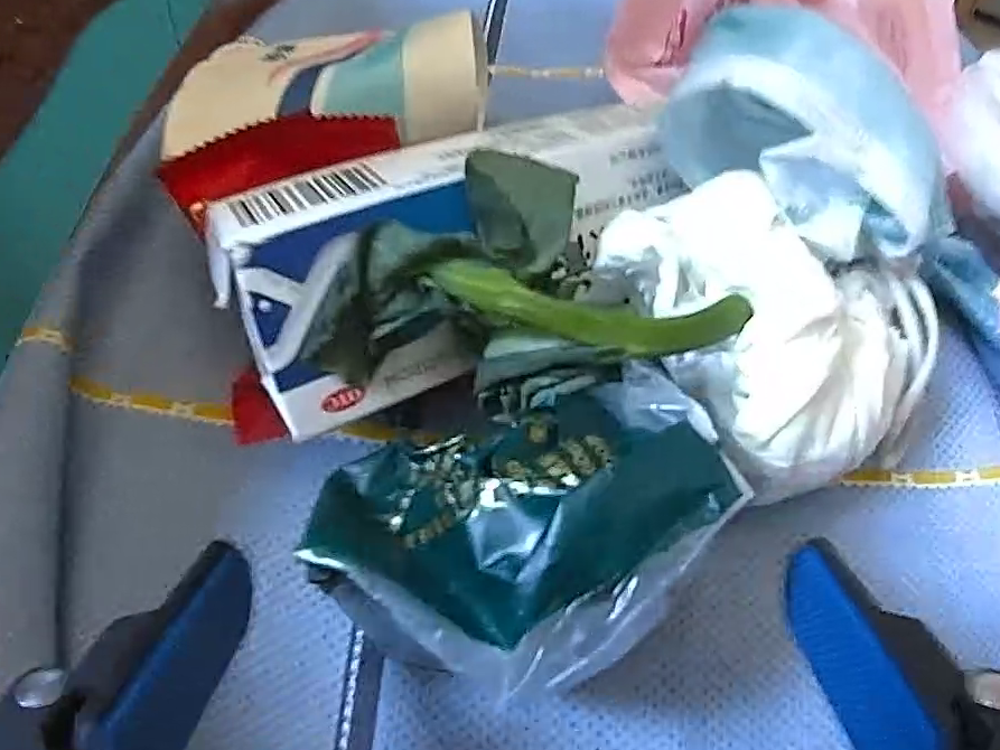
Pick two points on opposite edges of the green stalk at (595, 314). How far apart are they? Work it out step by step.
Real span ≈ 5.3 cm
Opposite edges: (440, 291), (735, 335)
Apparent span = sqrt((735 - 440)^2 + (335 - 291)^2) = 298 px
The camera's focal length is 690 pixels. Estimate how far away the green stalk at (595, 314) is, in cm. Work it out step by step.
Depth = focal length * real span / apparent span = 690 * 5.3 / 298 = 12.3 cm
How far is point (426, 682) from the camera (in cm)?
12.6
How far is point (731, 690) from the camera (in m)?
0.126
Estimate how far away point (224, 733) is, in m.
0.117
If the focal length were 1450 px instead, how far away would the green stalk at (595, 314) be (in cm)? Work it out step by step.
Depth = focal length * real span / apparent span = 1450 * 5.3 / 298 = 25.8 cm
